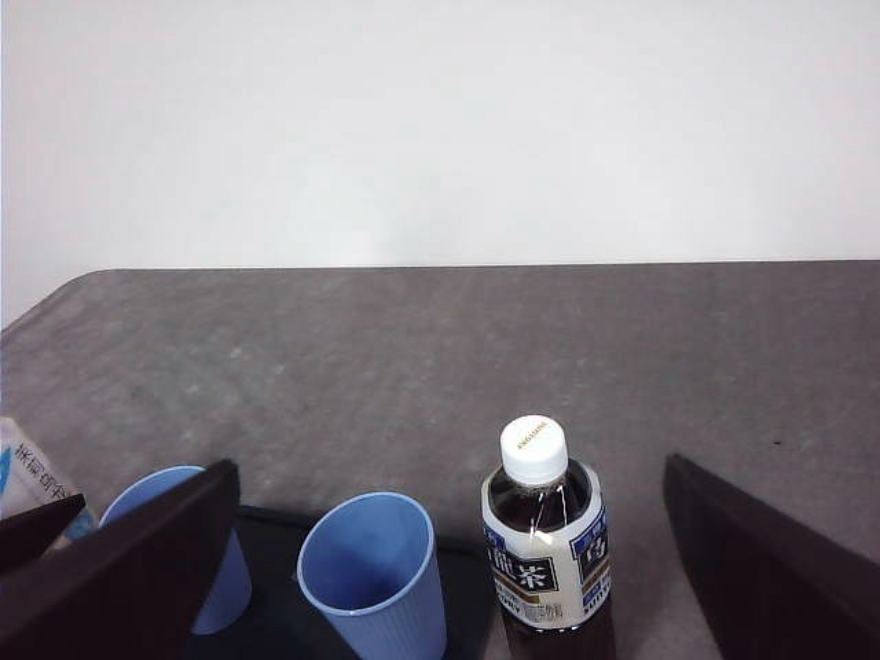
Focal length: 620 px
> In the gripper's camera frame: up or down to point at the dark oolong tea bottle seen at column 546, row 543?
down
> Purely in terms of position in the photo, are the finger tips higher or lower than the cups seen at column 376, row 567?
higher
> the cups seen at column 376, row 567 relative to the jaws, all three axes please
left: 51 mm, down: 233 mm, forward: 232 mm
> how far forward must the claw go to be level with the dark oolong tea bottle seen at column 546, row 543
127 mm
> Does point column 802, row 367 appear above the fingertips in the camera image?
yes
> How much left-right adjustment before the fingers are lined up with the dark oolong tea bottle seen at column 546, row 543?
right: 44 mm
